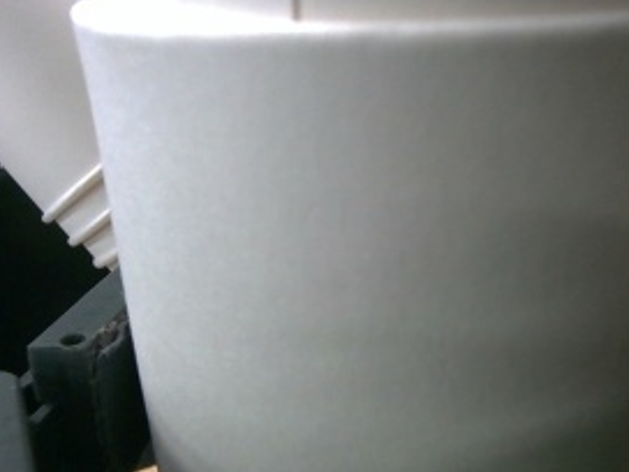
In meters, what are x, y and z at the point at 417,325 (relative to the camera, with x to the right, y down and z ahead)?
(0.010, 0.008, 0.047)

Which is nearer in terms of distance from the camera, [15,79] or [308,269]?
[308,269]

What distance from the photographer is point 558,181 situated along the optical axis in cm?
4.2

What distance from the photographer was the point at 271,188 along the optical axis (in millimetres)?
44

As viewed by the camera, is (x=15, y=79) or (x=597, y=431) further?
(x=15, y=79)

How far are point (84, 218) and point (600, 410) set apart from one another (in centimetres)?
20.6

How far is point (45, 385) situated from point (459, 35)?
64 millimetres

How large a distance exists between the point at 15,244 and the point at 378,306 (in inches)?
56.17

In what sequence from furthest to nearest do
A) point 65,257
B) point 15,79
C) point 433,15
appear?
point 65,257, point 15,79, point 433,15

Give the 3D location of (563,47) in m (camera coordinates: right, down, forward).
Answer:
(0.019, -0.015, 0.037)

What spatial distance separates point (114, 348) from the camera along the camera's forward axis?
0.230 feet

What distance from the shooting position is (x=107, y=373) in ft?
0.22

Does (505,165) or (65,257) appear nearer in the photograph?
(505,165)

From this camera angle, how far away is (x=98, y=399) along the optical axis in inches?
2.65

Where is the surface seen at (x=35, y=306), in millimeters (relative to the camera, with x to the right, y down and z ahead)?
(-691, 176, 1292)

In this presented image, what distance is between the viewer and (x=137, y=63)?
4.6 cm

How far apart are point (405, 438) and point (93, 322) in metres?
0.05

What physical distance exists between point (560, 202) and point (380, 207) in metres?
0.02

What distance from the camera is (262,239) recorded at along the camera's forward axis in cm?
4.7

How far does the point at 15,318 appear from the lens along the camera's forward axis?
1.26 meters

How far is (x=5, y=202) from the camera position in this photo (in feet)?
4.14

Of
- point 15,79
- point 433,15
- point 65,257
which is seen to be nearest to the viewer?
point 433,15
